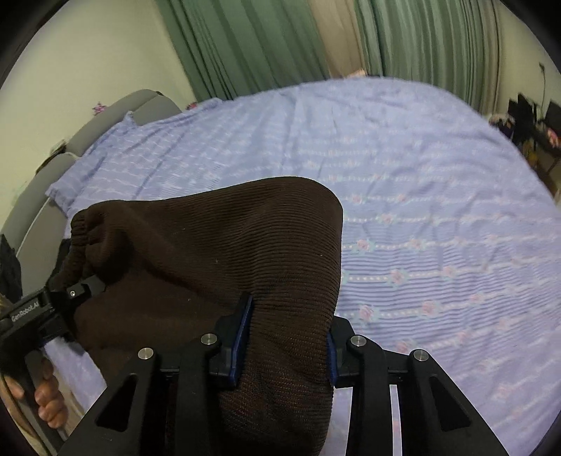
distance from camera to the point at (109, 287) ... 16.0 cm
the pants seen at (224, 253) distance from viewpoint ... 14.9 cm
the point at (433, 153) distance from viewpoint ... 36.5 cm
